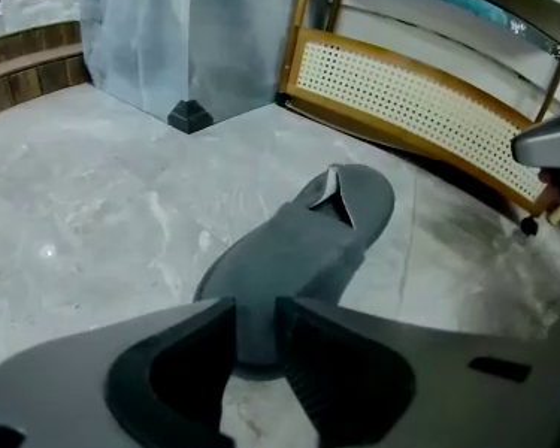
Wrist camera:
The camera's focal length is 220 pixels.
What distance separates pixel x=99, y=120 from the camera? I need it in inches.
13.0 inches

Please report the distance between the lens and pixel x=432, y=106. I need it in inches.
13.8 inches

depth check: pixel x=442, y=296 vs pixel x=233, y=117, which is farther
pixel x=233, y=117

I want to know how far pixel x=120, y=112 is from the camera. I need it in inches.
14.2 inches

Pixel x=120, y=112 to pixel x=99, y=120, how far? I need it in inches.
1.9 inches

